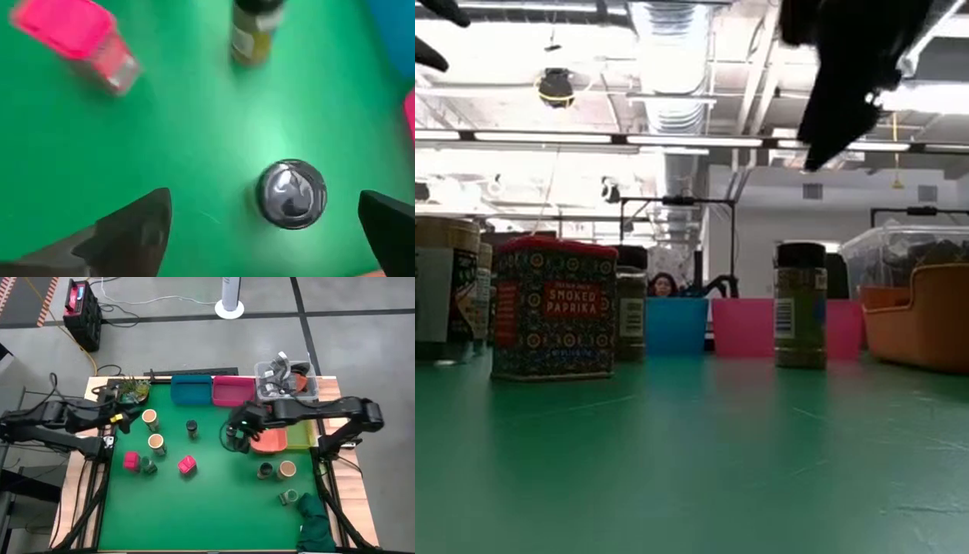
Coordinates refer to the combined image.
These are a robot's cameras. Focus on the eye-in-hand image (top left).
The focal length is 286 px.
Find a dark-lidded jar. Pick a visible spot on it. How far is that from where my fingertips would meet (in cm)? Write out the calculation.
Where the fingertips would meet: at (268, 200), depth ≈ 10.9 cm
Dark-lidded jar: at (291, 194), depth ≈ 17.2 cm
Ahead = object depth - fingertip depth = 17.2 - 10.9 = 6.3 cm
Right of the fingertips ≈ 2.0 cm
Down from the fingertips ≈ 0.7 cm
Distance = sqrt(ahead^2 + right^2 + down^2) = sqrt(6.3^2 + 2.0^2 + 0.7^2) = 6.6 cm
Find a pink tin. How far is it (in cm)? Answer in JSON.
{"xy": [76, 32], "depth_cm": 21.3}
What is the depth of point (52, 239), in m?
0.262
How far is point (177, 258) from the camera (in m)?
0.266
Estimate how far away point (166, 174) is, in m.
0.280
